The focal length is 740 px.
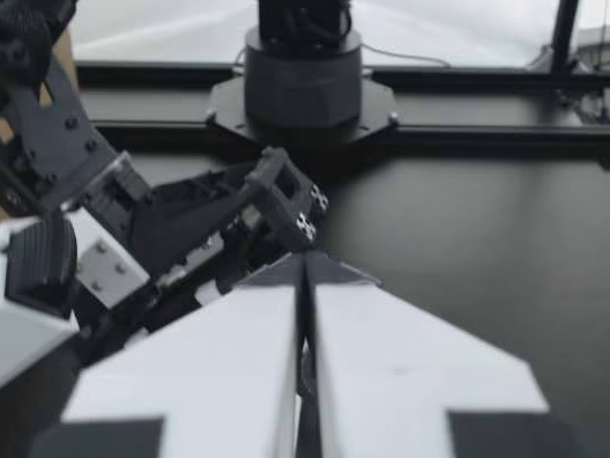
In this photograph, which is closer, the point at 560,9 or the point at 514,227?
the point at 514,227

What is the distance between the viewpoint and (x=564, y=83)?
886 mm

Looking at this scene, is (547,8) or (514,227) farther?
(547,8)

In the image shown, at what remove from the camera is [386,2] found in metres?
1.062

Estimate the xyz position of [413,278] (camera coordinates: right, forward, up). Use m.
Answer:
(0.085, 0.576, -0.039)

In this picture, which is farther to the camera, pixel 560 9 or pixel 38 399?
pixel 560 9

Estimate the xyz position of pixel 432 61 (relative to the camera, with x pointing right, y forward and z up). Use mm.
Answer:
(163, 944, 214)

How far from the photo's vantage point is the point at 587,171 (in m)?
0.717

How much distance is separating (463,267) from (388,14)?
1.915 feet

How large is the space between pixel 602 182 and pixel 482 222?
0.148m

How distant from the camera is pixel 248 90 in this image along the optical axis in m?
0.759

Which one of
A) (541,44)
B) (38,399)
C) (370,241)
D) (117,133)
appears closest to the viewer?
(38,399)

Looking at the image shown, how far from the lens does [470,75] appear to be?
2.902 ft

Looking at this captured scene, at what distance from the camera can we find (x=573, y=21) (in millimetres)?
863

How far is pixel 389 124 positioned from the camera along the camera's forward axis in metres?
0.750

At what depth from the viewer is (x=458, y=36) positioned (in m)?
1.023

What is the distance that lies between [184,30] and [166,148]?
1.181ft

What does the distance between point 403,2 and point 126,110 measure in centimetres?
45.4

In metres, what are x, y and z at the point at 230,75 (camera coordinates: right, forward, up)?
(-0.091, 0.903, 0.187)

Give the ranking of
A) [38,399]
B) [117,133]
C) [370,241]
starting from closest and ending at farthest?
1. [38,399]
2. [370,241]
3. [117,133]

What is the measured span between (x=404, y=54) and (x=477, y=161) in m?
0.285

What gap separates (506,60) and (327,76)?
0.344 m

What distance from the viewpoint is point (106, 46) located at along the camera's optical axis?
100.2 centimetres
